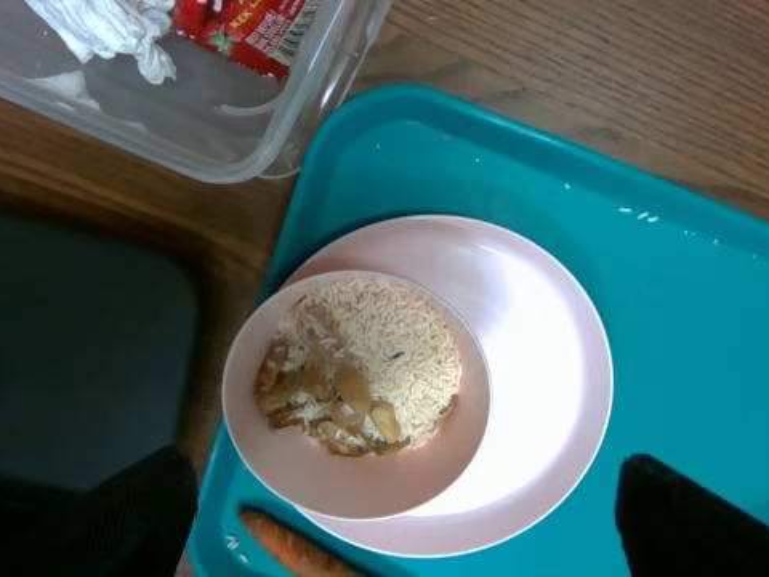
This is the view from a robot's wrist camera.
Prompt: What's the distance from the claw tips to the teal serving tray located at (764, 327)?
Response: 27.6 centimeters.

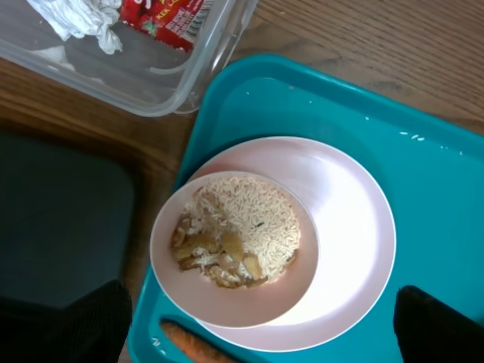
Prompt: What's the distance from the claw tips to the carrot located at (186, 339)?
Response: 23.2 centimeters.

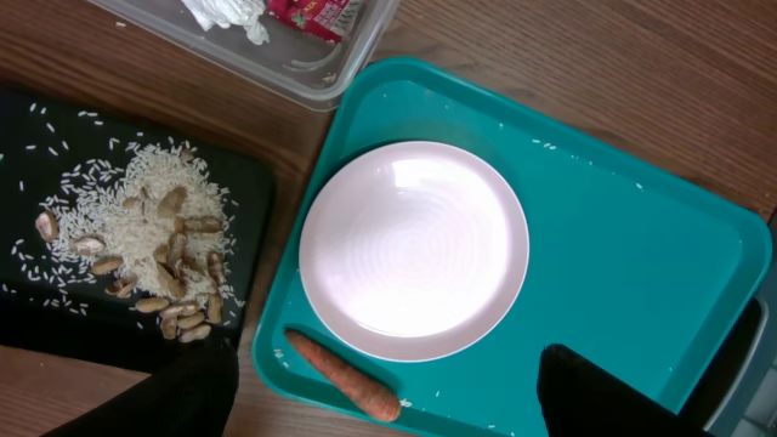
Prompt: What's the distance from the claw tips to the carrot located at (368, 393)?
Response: 27.4 centimeters.

